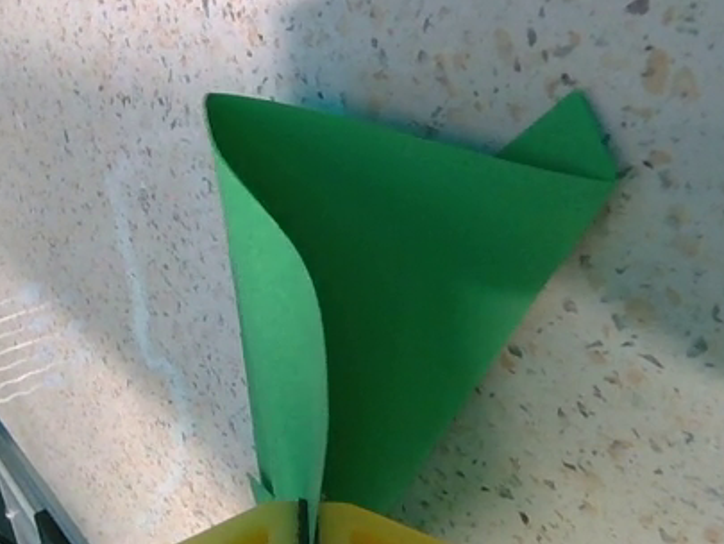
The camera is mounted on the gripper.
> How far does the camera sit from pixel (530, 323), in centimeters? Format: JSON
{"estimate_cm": 12.2}
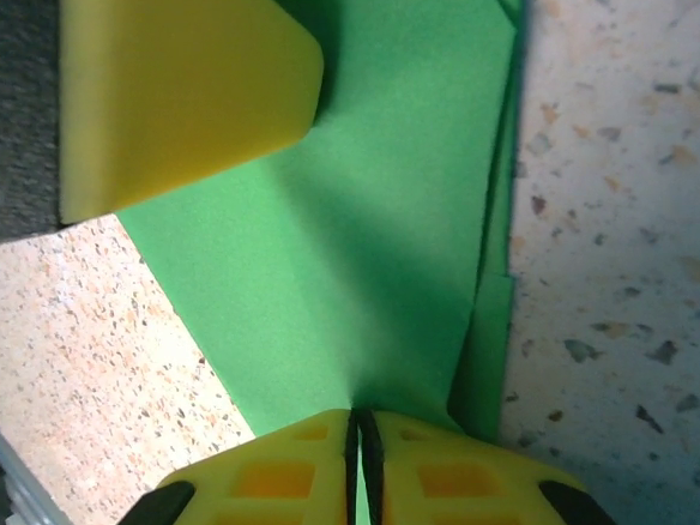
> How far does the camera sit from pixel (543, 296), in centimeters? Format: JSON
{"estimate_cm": 6.5}
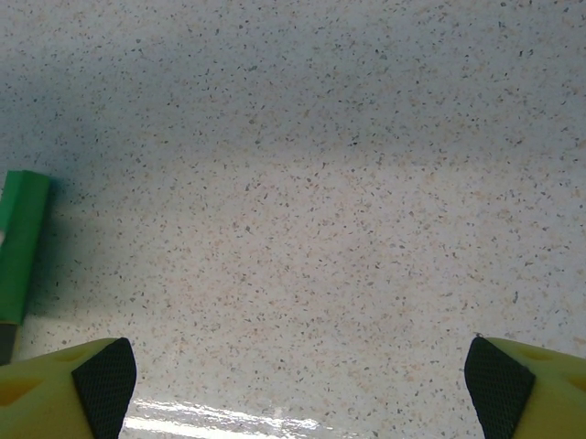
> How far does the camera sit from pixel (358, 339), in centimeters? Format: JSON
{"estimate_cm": 25.3}
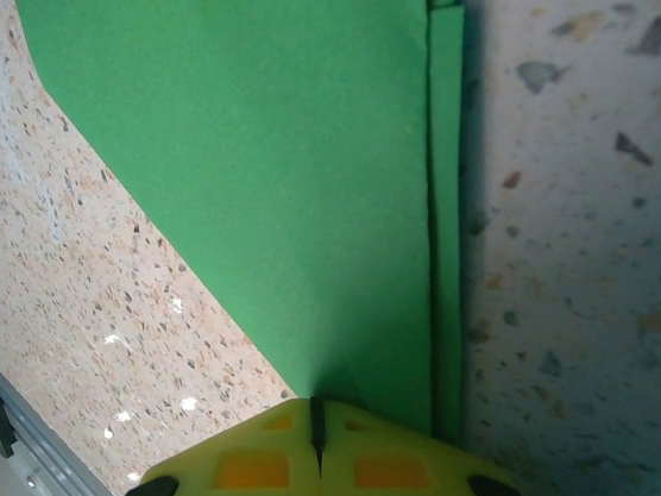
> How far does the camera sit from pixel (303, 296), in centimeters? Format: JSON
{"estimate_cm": 8.2}
